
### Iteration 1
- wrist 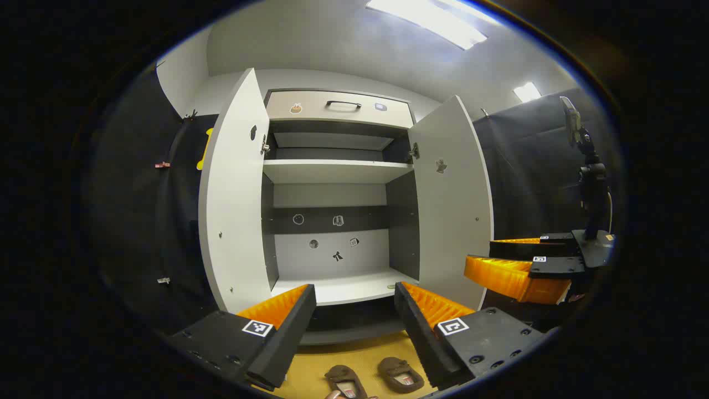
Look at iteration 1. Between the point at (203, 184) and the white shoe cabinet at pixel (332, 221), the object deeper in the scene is the white shoe cabinet at pixel (332, 221).
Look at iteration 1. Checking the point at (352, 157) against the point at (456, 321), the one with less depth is the point at (456, 321).

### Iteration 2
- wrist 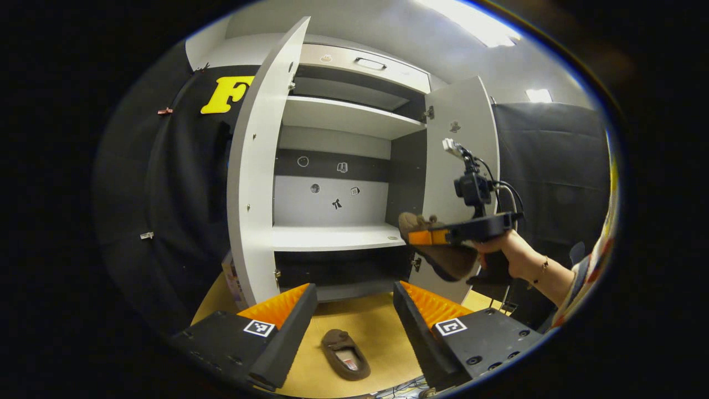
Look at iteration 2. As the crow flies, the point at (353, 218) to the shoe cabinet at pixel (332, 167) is 10.8 inches.

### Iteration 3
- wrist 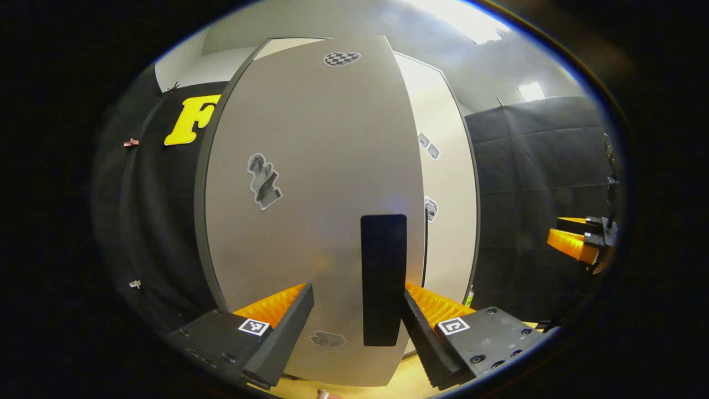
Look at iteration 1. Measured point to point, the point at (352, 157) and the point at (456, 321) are 32.0 inches apart.
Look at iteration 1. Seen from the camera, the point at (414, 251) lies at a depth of 22.8 inches.
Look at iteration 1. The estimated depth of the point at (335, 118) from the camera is 21.0 inches.
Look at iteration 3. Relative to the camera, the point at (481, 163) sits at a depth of 40.9 inches.
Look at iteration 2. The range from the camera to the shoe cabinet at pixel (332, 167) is 29.0 inches.
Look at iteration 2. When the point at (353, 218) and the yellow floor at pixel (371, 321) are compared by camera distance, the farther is the point at (353, 218).
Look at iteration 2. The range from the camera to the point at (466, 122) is 14.9 inches.
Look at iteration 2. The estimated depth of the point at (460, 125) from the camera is 15.8 inches.
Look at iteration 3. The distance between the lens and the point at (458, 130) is 13.3 inches.
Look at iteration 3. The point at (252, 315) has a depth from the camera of 2.9 inches.
